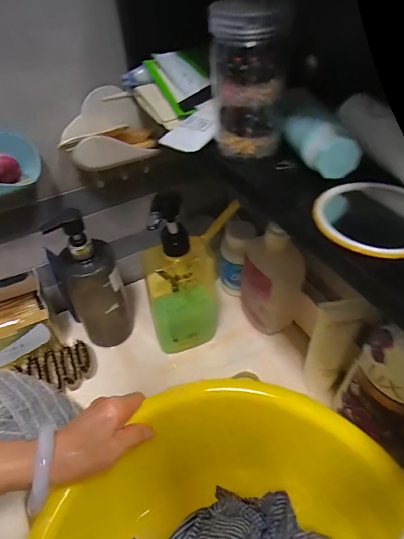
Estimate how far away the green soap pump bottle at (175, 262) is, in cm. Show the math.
Edge pixels: (164, 191), (194, 347)
Physical size ≈ 19.8 cm
Size in pixels = sqrt((194 - 164)^2 + (347 - 191)^2) = 159 px
Focal length ≈ 370 px
Distance from the camera = focal length * physical size / size in pixels = 370 * 19.8 / 159 = 46.1 cm
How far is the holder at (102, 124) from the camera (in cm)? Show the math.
Edge pixels: (58, 147), (137, 106)
Physical size ≈ 10.1 cm
Size in pixels = sqrt((137 - 58)^2 + (147 - 106)^2) = 89 px
Distance from the camera = focal length * physical size / size in pixels = 370 * 10.1 / 89 = 42.0 cm
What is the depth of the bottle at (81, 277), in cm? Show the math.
Edge pixels: (64, 211), (115, 346)
Physical size ≈ 17.9 cm
Size in pixels = sqrt((115 - 64)^2 + (346 - 211)^2) = 144 px
Distance from the camera = focal length * physical size / size in pixels = 370 * 17.9 / 144 = 46.0 cm
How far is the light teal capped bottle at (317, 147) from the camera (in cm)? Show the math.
Edge pixels: (289, 116), (347, 176)
Physical size ≈ 5.8 cm
Size in pixels = sqrt((347 - 289)^2 + (176 - 116)^2) = 83 px
Distance from the camera = focal length * physical size / size in pixels = 370 * 5.8 / 83 = 25.9 cm
